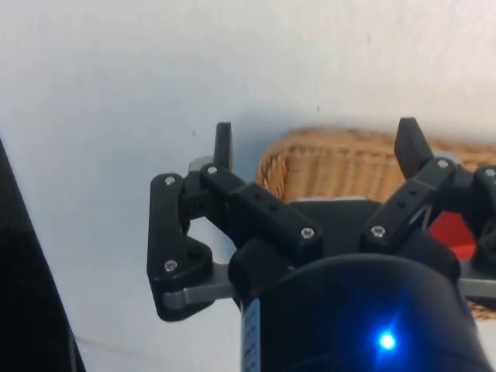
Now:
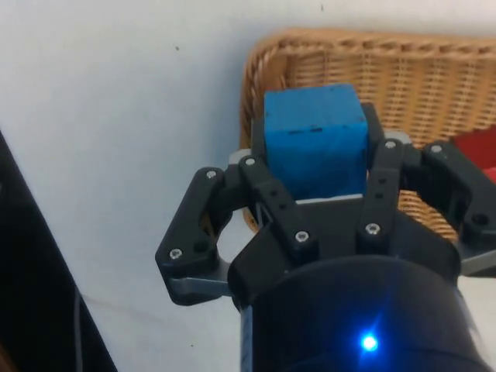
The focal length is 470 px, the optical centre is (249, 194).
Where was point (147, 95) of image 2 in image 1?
[164, 168]
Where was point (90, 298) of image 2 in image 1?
[83, 340]
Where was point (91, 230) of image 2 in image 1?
[95, 279]
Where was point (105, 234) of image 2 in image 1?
[107, 283]
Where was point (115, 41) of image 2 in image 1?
[142, 125]
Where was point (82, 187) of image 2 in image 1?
[92, 241]
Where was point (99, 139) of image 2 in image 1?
[115, 202]
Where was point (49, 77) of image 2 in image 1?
[77, 150]
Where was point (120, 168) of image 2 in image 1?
[130, 227]
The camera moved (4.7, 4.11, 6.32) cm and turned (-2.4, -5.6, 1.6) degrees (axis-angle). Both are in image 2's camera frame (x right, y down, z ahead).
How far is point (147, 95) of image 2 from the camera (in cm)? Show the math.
Match in image 1: (164, 168)
Lens distortion: small
Without the rotation = (164, 168) rotated by (2.4, 5.6, -1.6) degrees = (210, 150)
Parallax in x = 210 - 147 = 63 px
Pixels from centre = 210 - 249 = -39 px
Depth = (focal length * move right - pixels from centre * move ahead) / parallax = (470 * 4.7 - (-39) * 6.32) / 63 = (2209 - (-246.48)) / 63 = 2455.48 / 63 = 39.0 cm
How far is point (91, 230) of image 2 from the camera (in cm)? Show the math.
Match in image 1: (95, 279)
Lens distortion: small
Without the rotation = (95, 279) rotated by (2.4, 5.6, -1.6) degrees = (147, 260)
Parallax in x = 147 - 91 = 56 px
Pixels from centre = 147 - 249 = -102 px
Depth = (focal length * move right - pixels from centre * move ahead) / parallax = (470 * 4.7 - (-102) * 6.32) / 56 = (2209 - (-644.64)) / 56 = 2853.64 / 56 = 51.0 cm
